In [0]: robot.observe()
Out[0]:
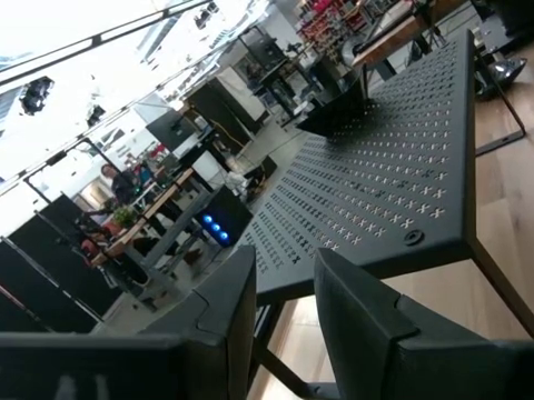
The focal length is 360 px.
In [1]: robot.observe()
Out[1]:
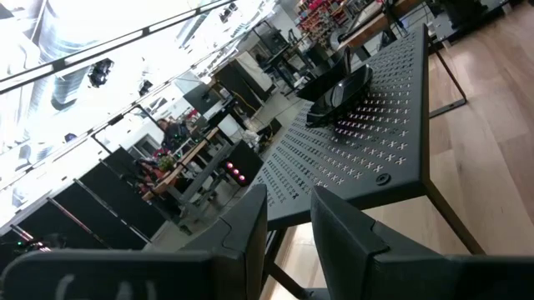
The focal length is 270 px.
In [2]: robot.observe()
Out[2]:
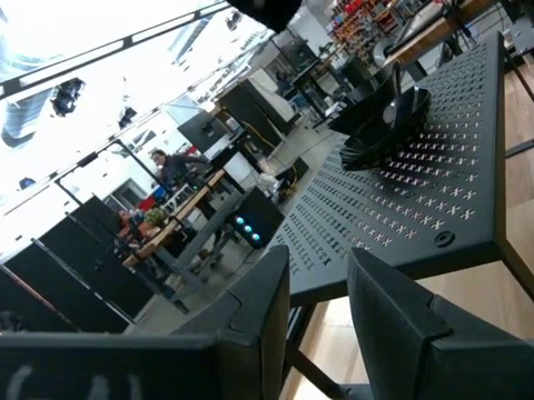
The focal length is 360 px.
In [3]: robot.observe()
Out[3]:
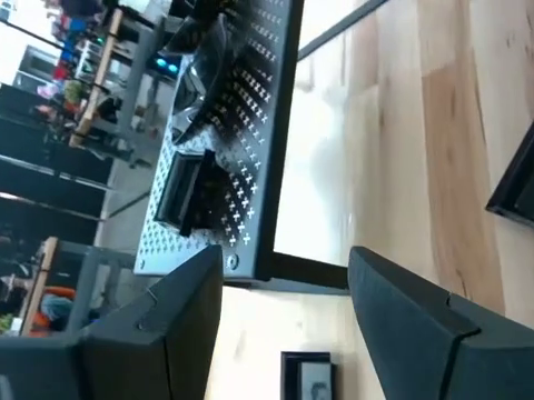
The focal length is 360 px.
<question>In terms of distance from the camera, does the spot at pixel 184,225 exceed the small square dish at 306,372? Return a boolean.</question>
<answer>false</answer>
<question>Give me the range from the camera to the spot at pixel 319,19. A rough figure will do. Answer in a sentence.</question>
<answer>The distance between the lens and the spot at pixel 319,19 is 0.5 metres.</answer>
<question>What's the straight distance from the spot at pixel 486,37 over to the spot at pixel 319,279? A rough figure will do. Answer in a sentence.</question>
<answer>Between the spot at pixel 486,37 and the spot at pixel 319,279, the distance is 0.2 metres.</answer>
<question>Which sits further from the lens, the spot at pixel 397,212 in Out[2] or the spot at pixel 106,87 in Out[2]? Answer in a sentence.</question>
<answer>Of the spot at pixel 106,87 in Out[2] and the spot at pixel 397,212 in Out[2], the one farther from the camera is the spot at pixel 106,87 in Out[2].</answer>
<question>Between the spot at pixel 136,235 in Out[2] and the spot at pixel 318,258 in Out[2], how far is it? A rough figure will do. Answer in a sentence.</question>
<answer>The Euclidean distance from the spot at pixel 318,258 in Out[2] to the spot at pixel 136,235 in Out[2] measures 3.7 metres.</answer>
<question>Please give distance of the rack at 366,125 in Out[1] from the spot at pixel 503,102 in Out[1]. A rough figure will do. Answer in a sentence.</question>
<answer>The distance separating the rack at 366,125 in Out[1] and the spot at pixel 503,102 in Out[1] is roughly 0.2 metres.</answer>
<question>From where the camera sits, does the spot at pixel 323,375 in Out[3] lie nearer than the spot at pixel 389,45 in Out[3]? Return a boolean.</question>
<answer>true</answer>
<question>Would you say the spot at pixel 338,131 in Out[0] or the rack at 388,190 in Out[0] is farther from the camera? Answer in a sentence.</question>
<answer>Depth comparison of the spot at pixel 338,131 in Out[0] and the rack at 388,190 in Out[0]: the farther is the spot at pixel 338,131 in Out[0].</answer>
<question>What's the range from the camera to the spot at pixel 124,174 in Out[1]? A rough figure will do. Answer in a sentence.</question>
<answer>The estimated depth of the spot at pixel 124,174 in Out[1] from the camera is 3.4 metres.</answer>
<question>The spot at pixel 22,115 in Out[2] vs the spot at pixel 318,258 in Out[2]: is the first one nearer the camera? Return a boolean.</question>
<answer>false</answer>
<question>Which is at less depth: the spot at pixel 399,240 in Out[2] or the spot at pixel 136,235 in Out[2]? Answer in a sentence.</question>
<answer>Between the spot at pixel 399,240 in Out[2] and the spot at pixel 136,235 in Out[2], the lens is nearest to the spot at pixel 399,240 in Out[2].</answer>
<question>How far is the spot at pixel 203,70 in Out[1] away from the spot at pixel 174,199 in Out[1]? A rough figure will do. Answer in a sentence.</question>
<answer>Going straight from the spot at pixel 203,70 in Out[1] to the spot at pixel 174,199 in Out[1] covers 1.7 metres.</answer>
